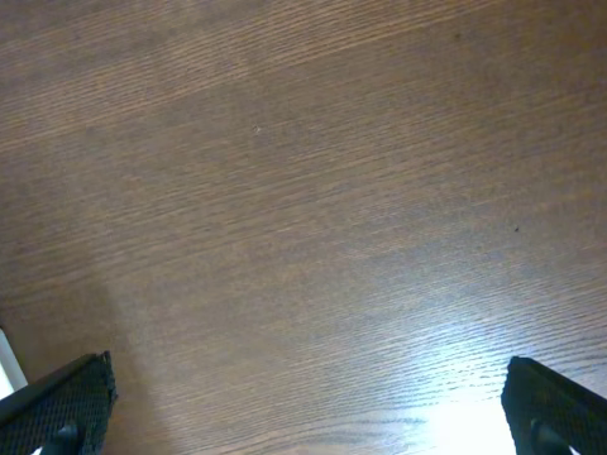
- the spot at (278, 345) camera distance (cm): 29.6
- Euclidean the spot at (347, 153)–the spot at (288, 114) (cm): 4.8
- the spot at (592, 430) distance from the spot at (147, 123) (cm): 28.1
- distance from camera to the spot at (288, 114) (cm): 28.0
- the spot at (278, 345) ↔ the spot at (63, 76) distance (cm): 23.6
